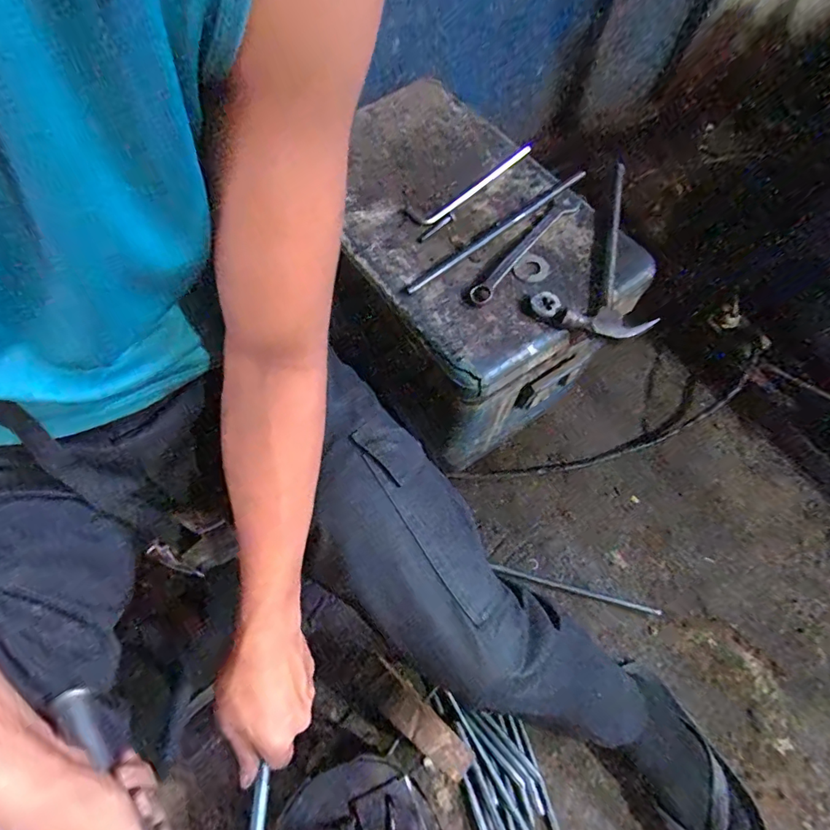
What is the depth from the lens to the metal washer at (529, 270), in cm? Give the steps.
Opposite edges: (542, 256), (521, 281)
Real size parallel to the image plane: about 4.2 cm
Size in pixels = sqrt((542 - 521)^2 + (281 - 256)^2) = 33 px
Focal length: about 480 px
Depth = focal length * real size / size in pixels = 480 * 4.2 / 33 = 61.1 cm
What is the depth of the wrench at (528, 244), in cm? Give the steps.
Opposite edges: (568, 203), (470, 303)
Real size parallel to the image plane: about 18.2 cm
Size in pixels = sqrt((568 - 470)^2 + (303 - 203)^2) = 140 px
Depth = focal length * real size / size in pixels = 480 * 18.2 / 140 = 62.4 cm
